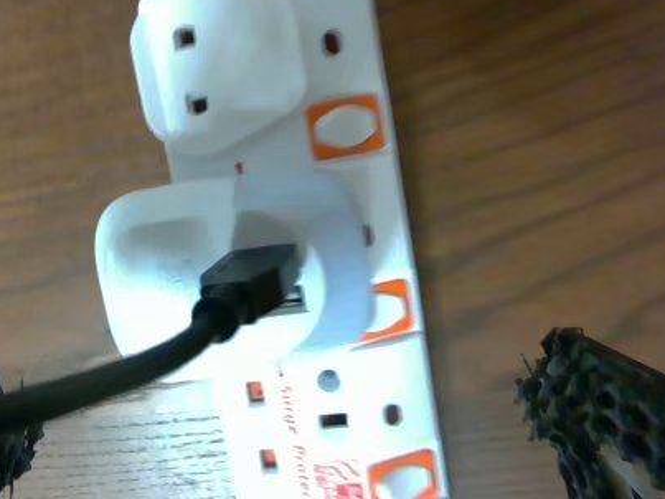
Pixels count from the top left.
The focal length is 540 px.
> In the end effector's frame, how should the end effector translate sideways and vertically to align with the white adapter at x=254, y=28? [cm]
Left: 0.1 centimeters / up: 5.3 centimeters.
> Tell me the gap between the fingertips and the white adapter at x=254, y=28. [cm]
9.5 centimeters.
